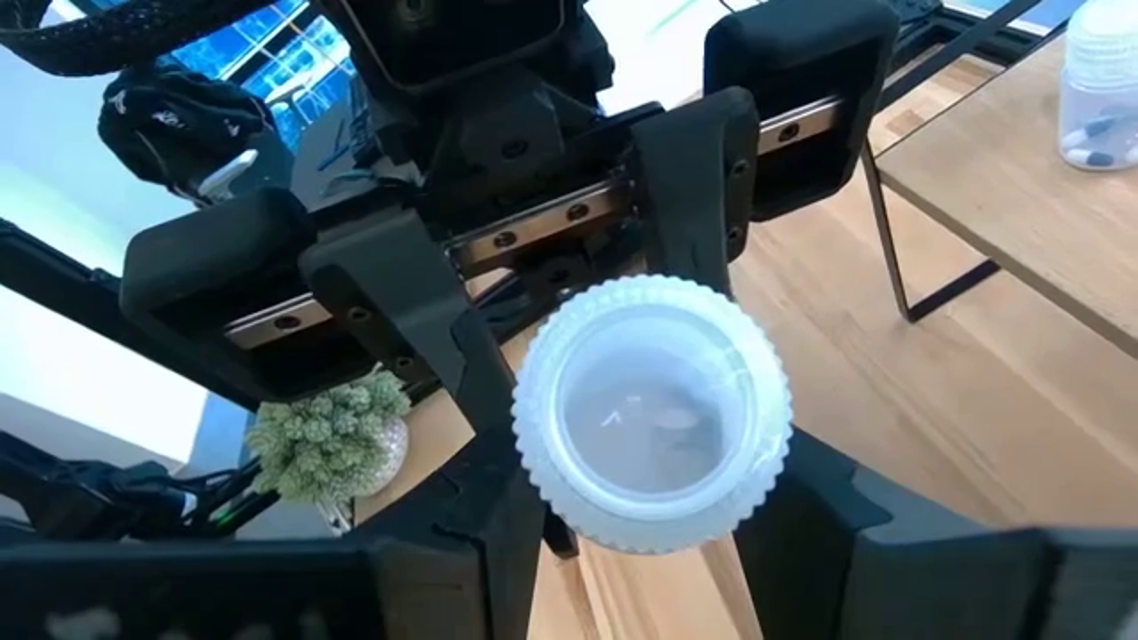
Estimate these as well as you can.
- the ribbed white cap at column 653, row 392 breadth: 1.4 inches
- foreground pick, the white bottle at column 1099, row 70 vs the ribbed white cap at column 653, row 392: the ribbed white cap
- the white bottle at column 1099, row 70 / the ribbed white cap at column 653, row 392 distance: 9.5 inches
